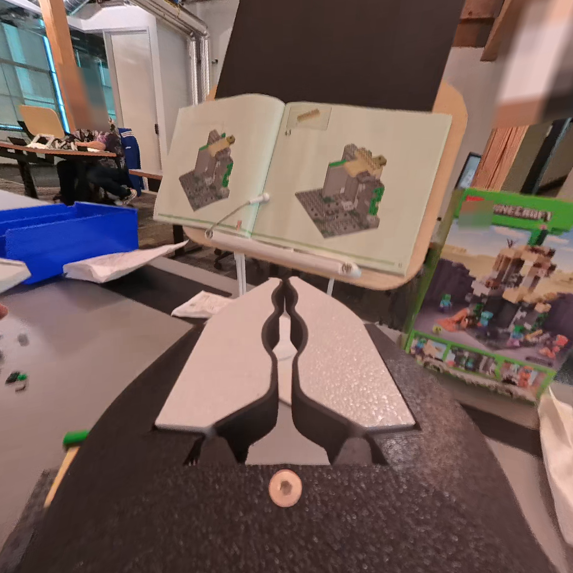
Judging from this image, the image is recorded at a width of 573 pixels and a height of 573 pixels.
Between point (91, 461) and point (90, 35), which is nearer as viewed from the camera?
point (91, 461)

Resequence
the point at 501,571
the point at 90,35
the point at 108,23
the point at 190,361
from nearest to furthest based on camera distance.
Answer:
the point at 501,571
the point at 190,361
the point at 108,23
the point at 90,35

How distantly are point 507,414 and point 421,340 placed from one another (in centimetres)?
14.0

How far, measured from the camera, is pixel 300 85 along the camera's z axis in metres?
0.35

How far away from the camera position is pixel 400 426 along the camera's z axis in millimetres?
62

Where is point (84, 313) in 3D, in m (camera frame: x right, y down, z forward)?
(-0.345, 0.049, 0.463)

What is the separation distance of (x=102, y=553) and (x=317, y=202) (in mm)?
333

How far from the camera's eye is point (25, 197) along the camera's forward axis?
883 mm

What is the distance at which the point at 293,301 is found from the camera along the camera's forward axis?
0.11m

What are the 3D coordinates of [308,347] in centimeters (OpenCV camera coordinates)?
(0.7, 2.0, 8.5)

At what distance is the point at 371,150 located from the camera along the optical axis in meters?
0.32

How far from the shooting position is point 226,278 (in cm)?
65.0

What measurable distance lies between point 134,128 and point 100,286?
5576mm

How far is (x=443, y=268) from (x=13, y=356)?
0.60 metres

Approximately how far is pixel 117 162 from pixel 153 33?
2.23m

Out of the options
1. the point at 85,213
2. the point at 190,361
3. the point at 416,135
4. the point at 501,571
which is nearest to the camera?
the point at 501,571

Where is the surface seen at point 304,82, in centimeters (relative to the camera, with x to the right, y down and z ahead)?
(2.3, -25.2, 34.9)

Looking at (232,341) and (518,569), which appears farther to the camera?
(232,341)

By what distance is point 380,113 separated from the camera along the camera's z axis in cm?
31.9

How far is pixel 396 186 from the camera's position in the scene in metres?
0.31

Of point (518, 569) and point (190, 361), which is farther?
point (190, 361)

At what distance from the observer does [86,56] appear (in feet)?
16.28

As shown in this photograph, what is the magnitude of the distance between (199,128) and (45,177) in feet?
20.96
